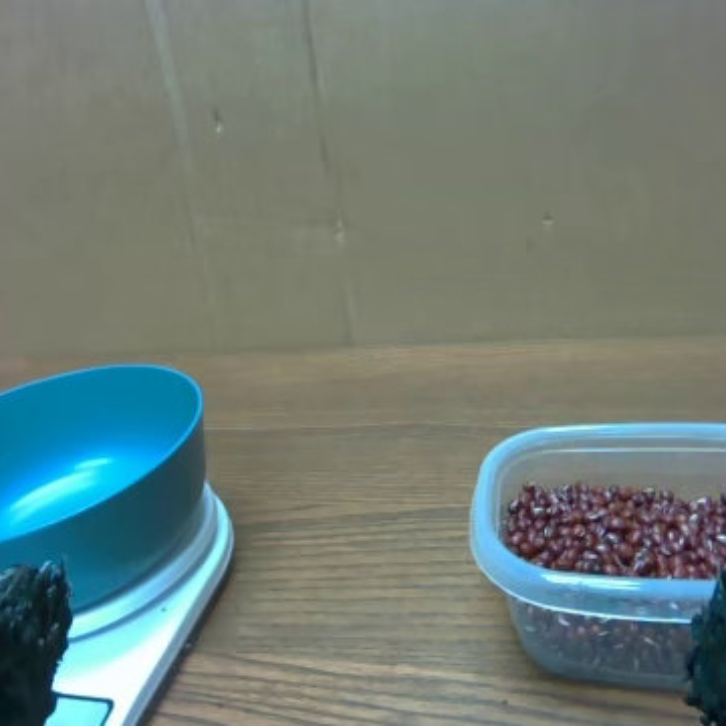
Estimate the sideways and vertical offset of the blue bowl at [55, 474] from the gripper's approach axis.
Left: 21.0 centimetres, down: 16.0 centimetres
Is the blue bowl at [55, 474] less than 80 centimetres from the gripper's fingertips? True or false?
True
